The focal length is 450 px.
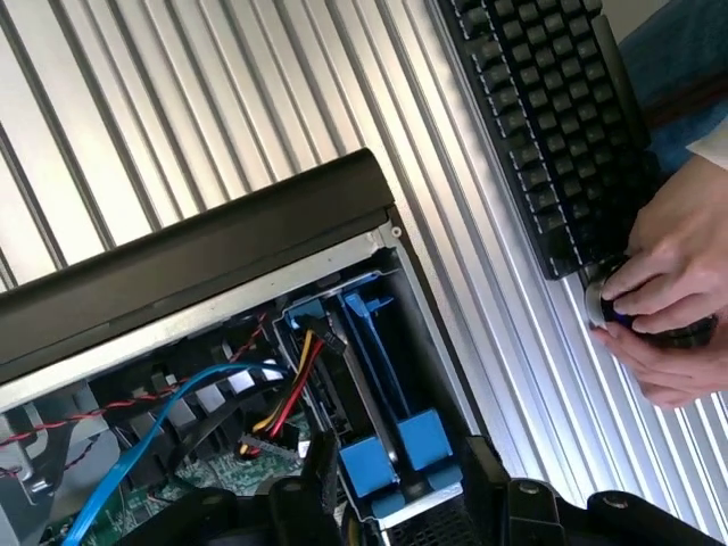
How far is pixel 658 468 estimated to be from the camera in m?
0.422

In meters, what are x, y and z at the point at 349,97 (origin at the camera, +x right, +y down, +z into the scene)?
(-0.011, -0.154, 0.379)

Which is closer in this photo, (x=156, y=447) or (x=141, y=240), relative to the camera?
(x=141, y=240)

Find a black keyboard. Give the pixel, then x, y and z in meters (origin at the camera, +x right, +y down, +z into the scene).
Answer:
(546, 113), at (0.148, -0.134, 0.359)

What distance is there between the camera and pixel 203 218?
0.667 feet

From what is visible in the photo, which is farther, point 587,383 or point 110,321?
point 587,383

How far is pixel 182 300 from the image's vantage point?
0.648 ft

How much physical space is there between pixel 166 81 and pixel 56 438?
0.277 meters

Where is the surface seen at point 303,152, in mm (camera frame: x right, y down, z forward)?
(-50, -105, 375)

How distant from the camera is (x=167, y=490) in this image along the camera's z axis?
1.129 feet

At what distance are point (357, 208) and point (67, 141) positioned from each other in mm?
287

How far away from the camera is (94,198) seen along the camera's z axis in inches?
14.02

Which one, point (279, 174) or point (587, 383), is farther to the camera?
point (587, 383)

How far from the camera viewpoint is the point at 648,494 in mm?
421

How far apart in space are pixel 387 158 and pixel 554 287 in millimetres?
190

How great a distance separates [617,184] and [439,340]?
264mm

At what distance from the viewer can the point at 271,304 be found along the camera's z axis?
0.799 ft

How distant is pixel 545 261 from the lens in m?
0.380
